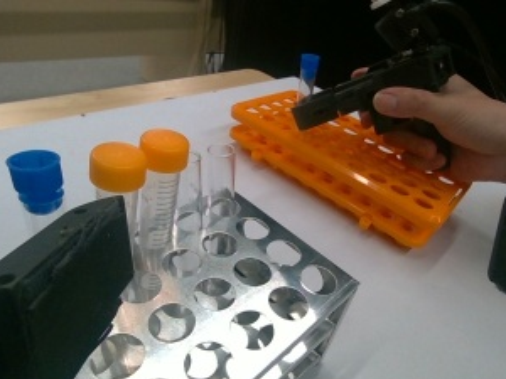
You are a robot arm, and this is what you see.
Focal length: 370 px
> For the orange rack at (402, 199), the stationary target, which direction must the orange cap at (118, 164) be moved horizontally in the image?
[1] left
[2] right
2
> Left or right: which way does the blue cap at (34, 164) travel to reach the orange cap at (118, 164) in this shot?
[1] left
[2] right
2
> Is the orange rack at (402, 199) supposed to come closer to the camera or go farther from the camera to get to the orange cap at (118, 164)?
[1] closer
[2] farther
1
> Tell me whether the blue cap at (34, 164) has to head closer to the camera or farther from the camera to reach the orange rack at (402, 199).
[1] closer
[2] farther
2
